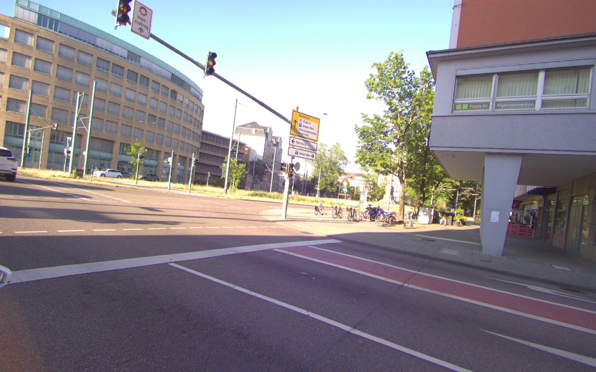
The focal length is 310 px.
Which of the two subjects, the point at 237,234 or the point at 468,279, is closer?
the point at 468,279

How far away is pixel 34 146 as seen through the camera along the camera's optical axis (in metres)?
51.0

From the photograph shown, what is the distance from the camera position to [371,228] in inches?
772

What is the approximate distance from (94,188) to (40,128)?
45771 mm

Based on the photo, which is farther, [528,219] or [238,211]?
[528,219]

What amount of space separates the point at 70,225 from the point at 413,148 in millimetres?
30193

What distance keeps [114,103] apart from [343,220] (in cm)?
5631

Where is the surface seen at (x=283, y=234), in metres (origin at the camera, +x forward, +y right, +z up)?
(11.48, -0.59, -1.46)

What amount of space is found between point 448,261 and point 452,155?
18.8 ft

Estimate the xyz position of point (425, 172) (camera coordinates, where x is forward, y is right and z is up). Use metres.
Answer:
(33.93, 13.95, 2.30)

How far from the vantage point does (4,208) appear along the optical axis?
335 inches

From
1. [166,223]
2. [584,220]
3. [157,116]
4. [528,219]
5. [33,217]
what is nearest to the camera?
[33,217]

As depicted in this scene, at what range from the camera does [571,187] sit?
1758 centimetres

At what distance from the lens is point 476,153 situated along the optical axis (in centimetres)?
1296

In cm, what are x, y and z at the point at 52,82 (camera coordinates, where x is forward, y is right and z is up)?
(5142, -4146, 1803)

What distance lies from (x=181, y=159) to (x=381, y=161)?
6634 centimetres

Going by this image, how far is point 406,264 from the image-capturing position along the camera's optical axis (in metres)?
8.92

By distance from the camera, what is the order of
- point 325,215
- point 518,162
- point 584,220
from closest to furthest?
point 518,162 → point 584,220 → point 325,215

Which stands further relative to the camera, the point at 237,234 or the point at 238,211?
the point at 238,211

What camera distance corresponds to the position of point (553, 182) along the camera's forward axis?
62.5 ft

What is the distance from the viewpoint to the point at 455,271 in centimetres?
895

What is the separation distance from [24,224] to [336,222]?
52.7 ft

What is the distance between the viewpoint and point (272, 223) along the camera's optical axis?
1529cm
